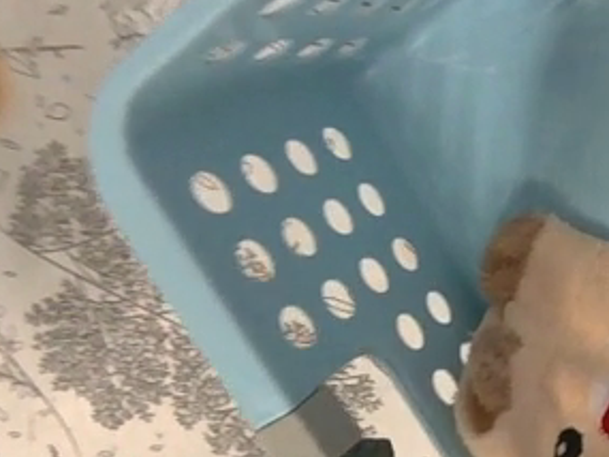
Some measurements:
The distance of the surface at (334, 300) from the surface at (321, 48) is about 2.0 inches.
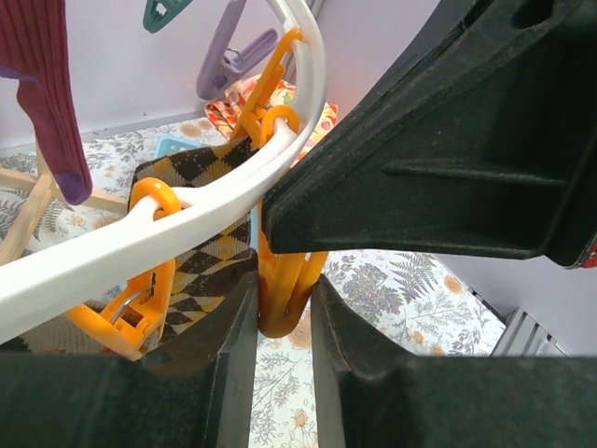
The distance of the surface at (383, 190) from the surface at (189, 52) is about 28.4 inches.
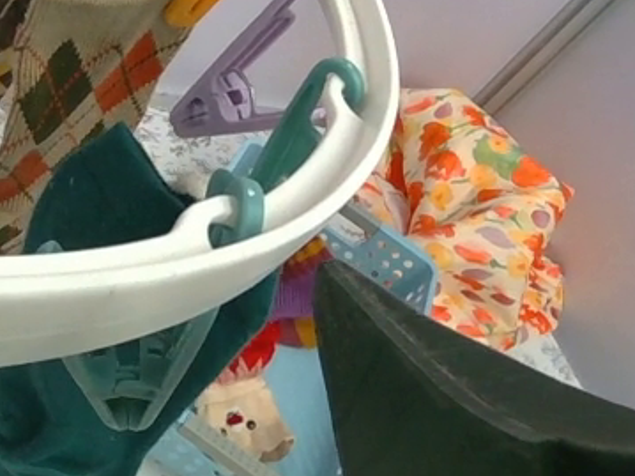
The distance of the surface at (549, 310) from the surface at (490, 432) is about 34.7 inches.
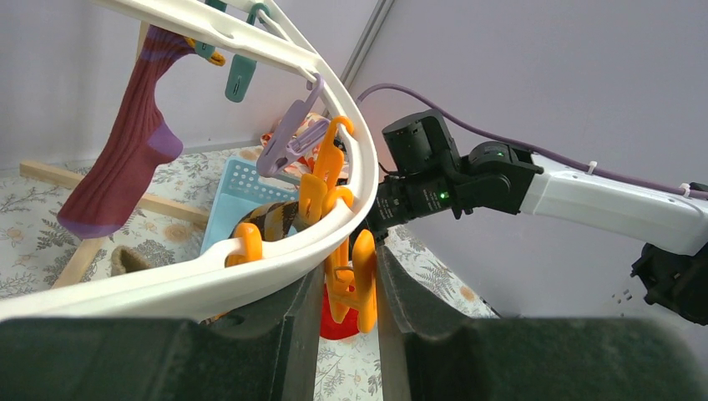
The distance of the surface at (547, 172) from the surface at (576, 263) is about 20.3 inches.
